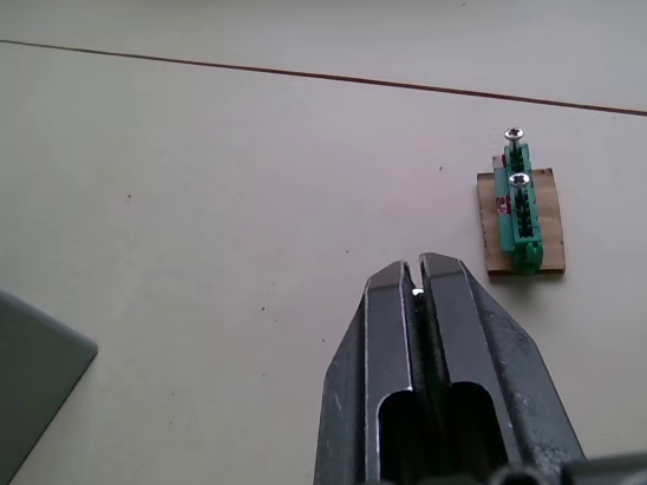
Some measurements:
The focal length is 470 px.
Q: Tell me if the green terminal block seen at (520, 228) would slide into a 3 cm opening without touching the sides.
A: No B: Yes
A: B
